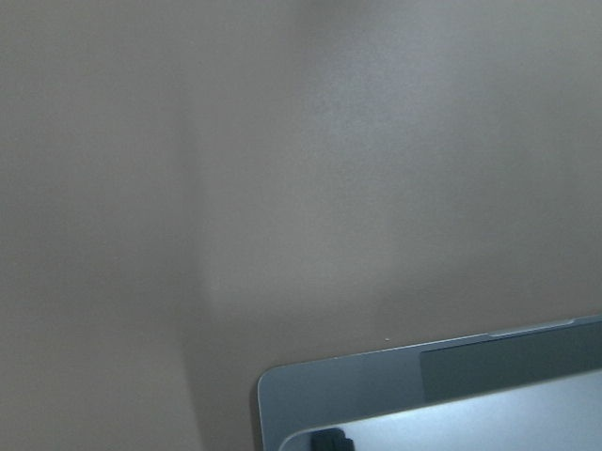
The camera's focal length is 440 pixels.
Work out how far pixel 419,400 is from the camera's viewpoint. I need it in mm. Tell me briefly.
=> 226 mm, roughly.
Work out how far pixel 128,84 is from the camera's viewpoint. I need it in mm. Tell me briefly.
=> 231 mm, roughly.
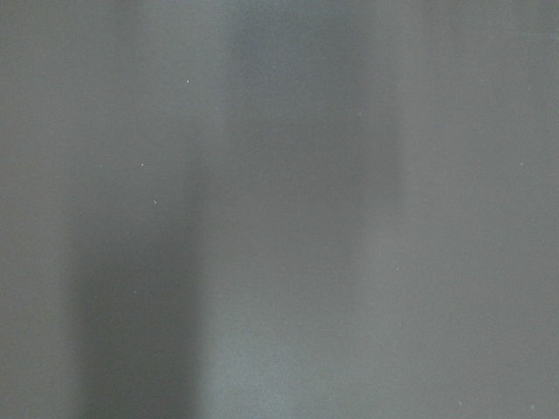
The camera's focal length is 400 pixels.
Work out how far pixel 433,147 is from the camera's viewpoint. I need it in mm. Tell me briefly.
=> 325 mm, roughly.
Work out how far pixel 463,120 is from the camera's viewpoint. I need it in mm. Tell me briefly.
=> 326 mm, roughly.
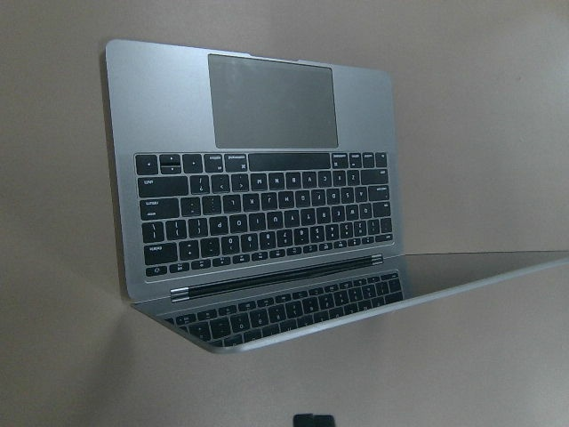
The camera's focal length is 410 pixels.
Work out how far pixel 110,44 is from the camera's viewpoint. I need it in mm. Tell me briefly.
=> 329 mm, roughly.
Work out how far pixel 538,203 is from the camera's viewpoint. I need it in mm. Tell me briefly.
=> 639 mm, roughly.
